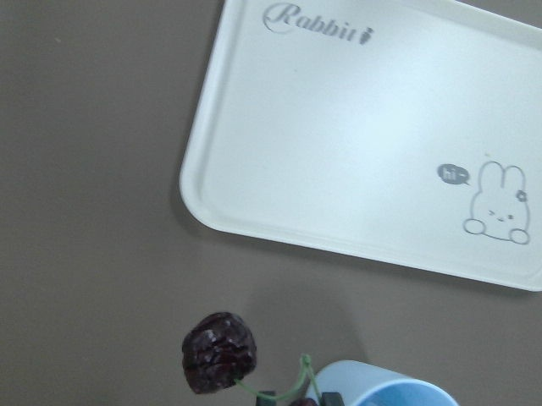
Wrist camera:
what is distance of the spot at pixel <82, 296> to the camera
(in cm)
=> 25.0 cm.
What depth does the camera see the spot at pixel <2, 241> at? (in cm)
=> 24.6 cm.
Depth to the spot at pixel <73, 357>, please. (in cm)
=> 24.4 cm.
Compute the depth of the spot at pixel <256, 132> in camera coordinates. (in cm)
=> 28.6 cm.
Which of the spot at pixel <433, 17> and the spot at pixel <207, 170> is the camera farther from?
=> The spot at pixel <433, 17>.
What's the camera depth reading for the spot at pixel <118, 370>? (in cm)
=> 24.8 cm.
